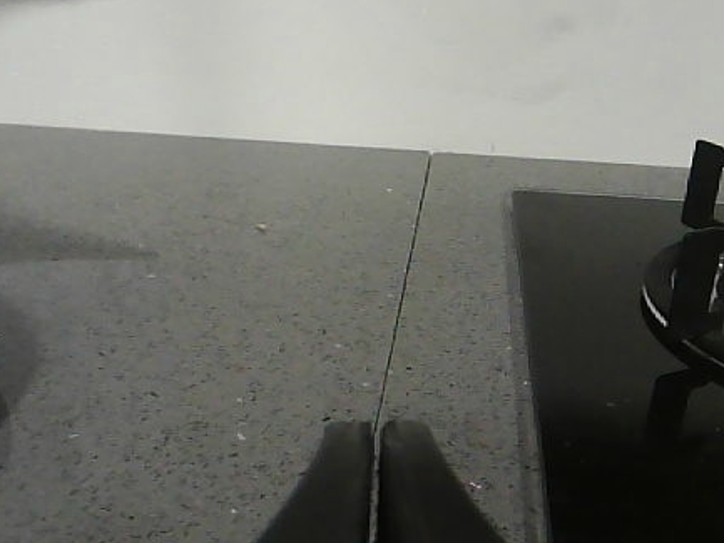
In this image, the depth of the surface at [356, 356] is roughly 0.356 m.
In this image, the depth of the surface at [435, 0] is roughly 0.620 m.
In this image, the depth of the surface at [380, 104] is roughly 0.658 m.
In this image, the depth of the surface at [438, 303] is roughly 0.408 m.
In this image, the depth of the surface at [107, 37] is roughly 0.659 m.
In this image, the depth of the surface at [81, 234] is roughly 0.484 m.
